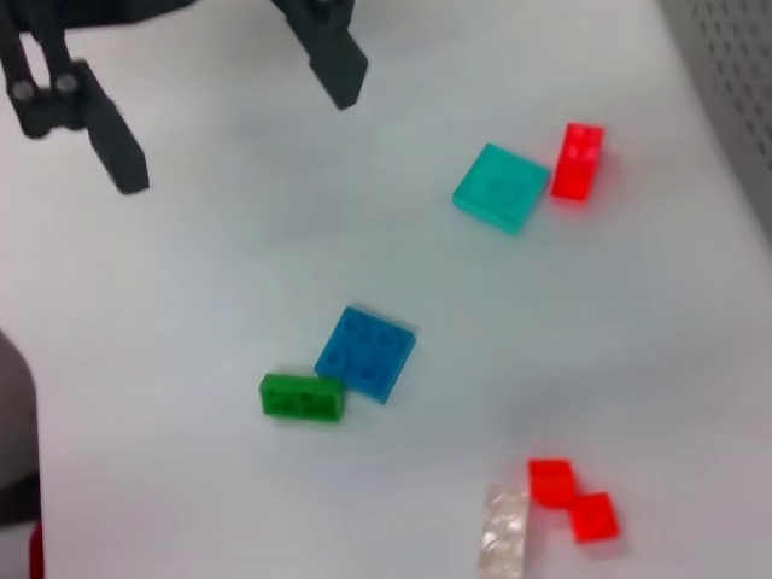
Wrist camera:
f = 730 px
Query: Depth to the blue block at (366, 352), please.
Result: about 29.0 cm
Query: How much is the distance from the small red block at (594, 519) to the blue block at (366, 352)?
Result: about 10.3 cm
Query: Measure the width of the small red block at (594, 519) from the image.
Result: about 1.5 cm
Query: Tell me how wide the blue block at (366, 352) is.
Result: about 3.2 cm
